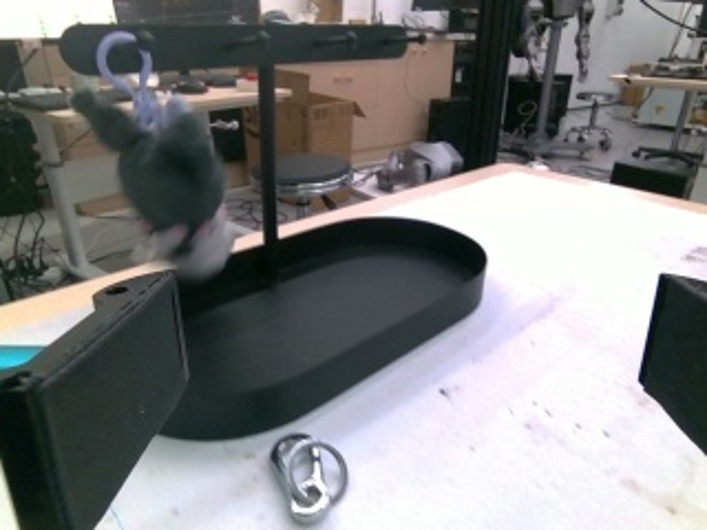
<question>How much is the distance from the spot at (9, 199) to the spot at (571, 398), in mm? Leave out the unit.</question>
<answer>2744</answer>
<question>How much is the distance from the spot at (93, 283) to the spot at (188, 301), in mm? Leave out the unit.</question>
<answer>142</answer>
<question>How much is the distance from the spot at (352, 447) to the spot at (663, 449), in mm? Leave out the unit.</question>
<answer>161</answer>
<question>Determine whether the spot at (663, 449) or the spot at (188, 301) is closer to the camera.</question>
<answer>spot at (663, 449)</answer>
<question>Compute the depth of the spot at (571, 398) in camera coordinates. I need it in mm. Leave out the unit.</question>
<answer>276</answer>
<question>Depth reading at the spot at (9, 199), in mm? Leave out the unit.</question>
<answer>2328</answer>
